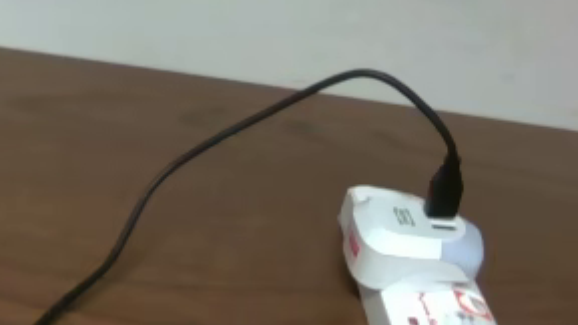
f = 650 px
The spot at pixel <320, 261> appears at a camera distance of 40.6 cm.
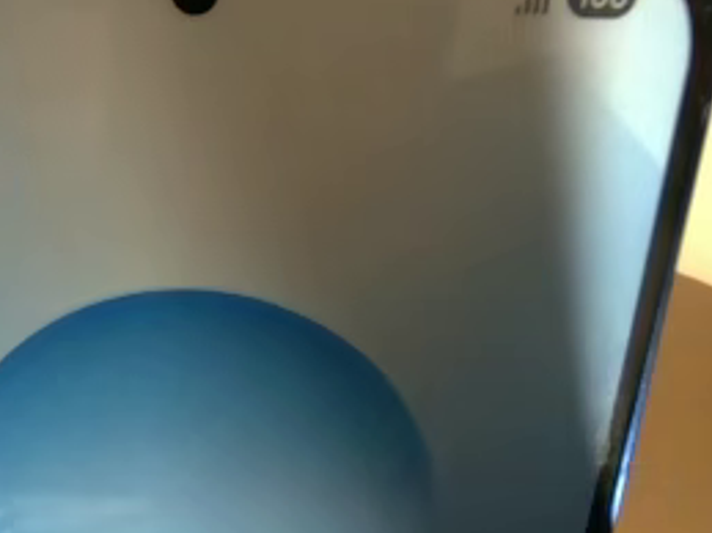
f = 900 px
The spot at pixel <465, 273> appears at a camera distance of 7.3 cm.
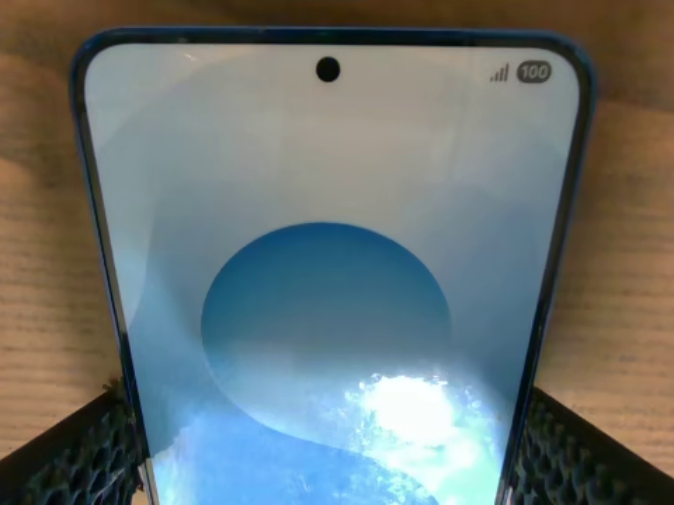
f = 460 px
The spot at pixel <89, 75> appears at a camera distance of 6.5 cm.
